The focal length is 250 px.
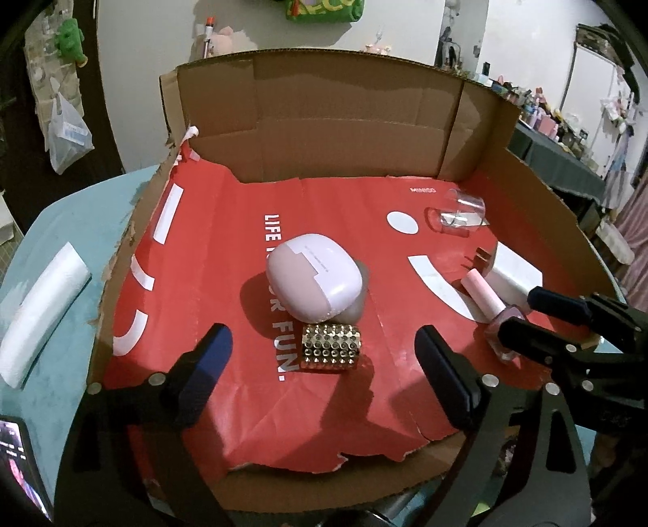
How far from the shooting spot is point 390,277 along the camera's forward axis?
0.180 meters

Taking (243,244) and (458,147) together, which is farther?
(458,147)

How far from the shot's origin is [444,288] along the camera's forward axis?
0.176 m

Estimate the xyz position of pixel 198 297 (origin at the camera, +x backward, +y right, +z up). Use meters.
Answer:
(-0.142, -0.077, -0.024)

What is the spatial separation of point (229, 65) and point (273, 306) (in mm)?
198

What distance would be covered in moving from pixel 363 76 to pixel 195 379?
248mm

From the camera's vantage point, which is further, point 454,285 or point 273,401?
point 454,285

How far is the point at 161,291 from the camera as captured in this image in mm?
126

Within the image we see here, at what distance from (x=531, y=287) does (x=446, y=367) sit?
5.83 inches

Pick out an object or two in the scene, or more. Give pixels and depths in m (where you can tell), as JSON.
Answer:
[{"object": "phone", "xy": [20, 466]}, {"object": "gold studded block", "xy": [331, 347], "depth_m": 0.122}, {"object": "pink earbud case", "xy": [314, 282], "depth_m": 0.120}, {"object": "cardboard box", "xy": [324, 122], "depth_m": 0.212}]

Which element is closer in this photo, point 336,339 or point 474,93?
point 336,339

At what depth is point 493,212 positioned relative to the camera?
0.246 meters

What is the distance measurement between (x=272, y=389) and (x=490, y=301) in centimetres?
15.9

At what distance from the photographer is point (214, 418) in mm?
103

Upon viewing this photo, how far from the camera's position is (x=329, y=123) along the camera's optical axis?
21.4 cm

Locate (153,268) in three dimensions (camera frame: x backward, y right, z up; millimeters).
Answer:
(-129, -103, -6)

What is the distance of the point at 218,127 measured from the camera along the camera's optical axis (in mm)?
194

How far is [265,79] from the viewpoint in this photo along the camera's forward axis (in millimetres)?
170
